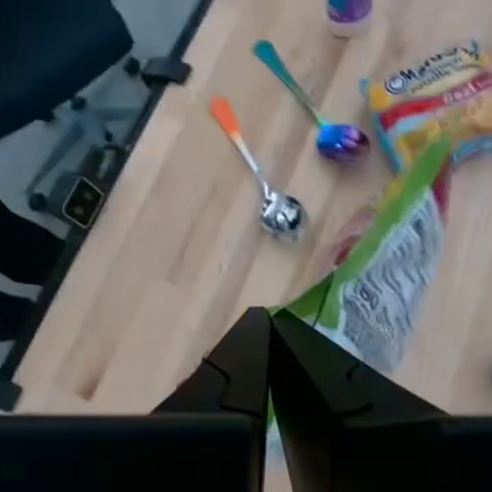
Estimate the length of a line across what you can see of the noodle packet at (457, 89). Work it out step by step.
Physical size ≈ 9.9 cm
Edges: (445, 48), (478, 153)
Size in pixels = √((478 − 445)² + (153 − 48)²) = 110 px
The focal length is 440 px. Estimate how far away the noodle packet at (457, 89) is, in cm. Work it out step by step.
Depth = focal length × physical size / size in pixels = 440 × 9.9 / 110 = 39.6 cm
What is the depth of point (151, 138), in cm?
49.7
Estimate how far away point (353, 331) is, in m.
0.12
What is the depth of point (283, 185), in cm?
43.5
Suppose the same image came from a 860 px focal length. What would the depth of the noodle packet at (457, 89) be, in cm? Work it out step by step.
Depth = focal length × physical size / size in pixels = 860 × 9.9 / 110 = 77.4 cm
